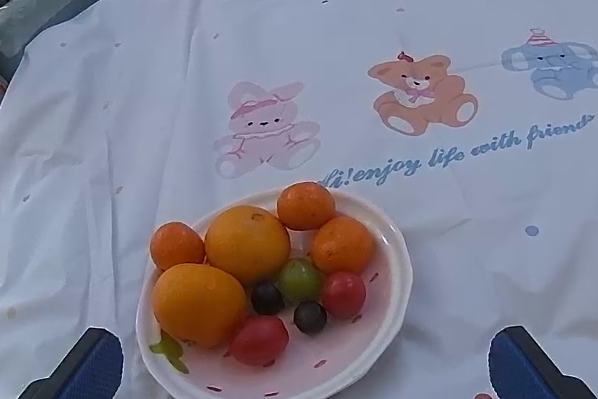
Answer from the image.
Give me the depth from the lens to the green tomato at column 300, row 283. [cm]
30 cm, roughly.
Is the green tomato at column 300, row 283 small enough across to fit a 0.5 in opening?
no
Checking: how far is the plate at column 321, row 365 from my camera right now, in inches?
I'd estimate 11 in.
